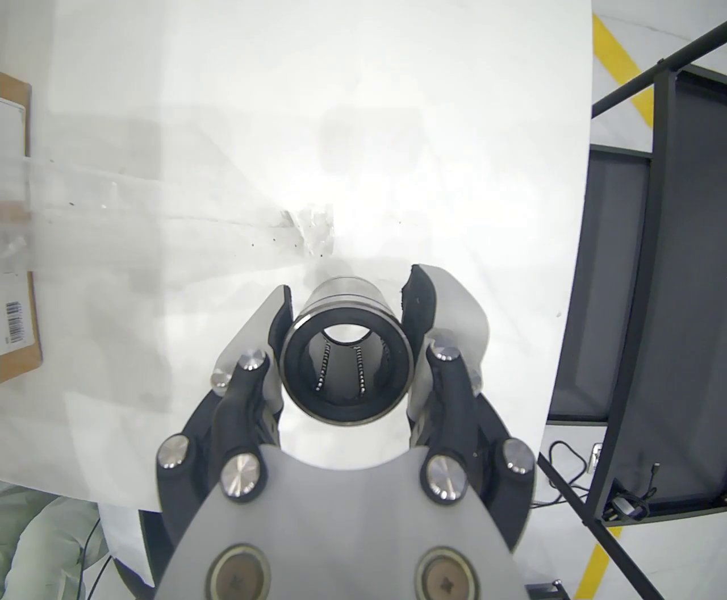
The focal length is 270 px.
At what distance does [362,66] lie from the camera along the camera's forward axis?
0.585 feet

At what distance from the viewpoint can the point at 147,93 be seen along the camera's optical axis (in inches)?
7.27

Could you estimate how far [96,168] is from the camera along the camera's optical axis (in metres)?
0.194

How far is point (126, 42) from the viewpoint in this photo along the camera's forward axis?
0.178 m

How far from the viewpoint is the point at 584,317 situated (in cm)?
74.8

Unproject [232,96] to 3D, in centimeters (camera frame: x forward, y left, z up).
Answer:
(18.4, 8.3, 13.5)

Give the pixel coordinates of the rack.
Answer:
[654,283]

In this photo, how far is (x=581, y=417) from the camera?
791 millimetres

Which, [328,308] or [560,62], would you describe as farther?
[560,62]

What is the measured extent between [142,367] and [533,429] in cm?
33.5

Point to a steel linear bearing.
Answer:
(346, 363)

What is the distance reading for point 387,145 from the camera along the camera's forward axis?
186 millimetres

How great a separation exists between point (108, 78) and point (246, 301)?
19.6 centimetres

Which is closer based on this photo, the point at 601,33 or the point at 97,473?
the point at 97,473

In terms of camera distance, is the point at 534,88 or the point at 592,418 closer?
the point at 534,88

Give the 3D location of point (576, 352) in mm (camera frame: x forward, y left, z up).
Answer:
(764, -678, -191)

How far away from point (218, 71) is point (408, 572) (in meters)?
0.266

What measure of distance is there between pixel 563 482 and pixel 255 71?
839mm

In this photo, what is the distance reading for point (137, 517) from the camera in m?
0.503
